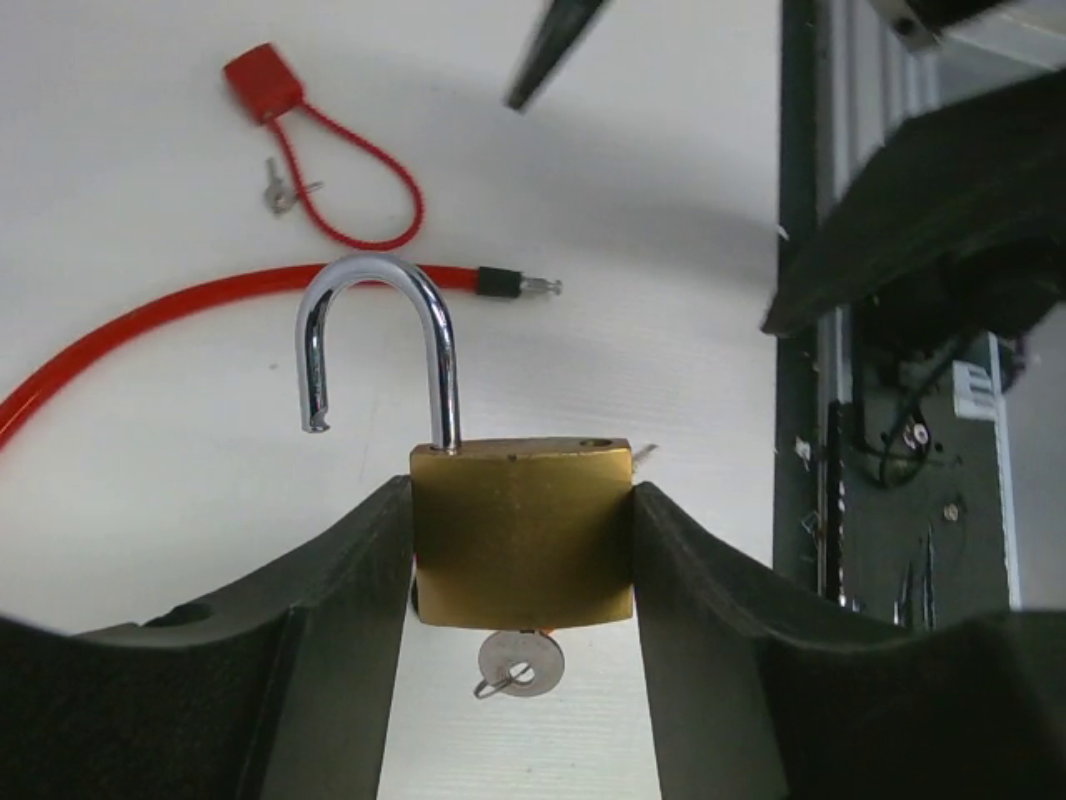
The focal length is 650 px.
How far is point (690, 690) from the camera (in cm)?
9.1
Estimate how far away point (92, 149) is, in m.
0.346
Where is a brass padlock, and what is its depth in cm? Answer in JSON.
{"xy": [520, 517], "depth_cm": 13.6}
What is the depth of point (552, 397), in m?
0.370
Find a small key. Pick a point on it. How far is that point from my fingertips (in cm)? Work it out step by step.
Where the fingertips would meet: pixel (519, 491), depth ≈ 14.9 cm
Small key: pixel (520, 662), depth ≈ 15.4 cm
Ahead = object depth − fingertip depth = 15.4 − 14.9 = 0.5 cm
Right of the fingertips ≈ 0.0 cm
Down from the fingertips ≈ 4.2 cm
Distance = √(ahead² + right² + down²) = √(0.5² + 0.0² + 4.2²) = 4.2 cm
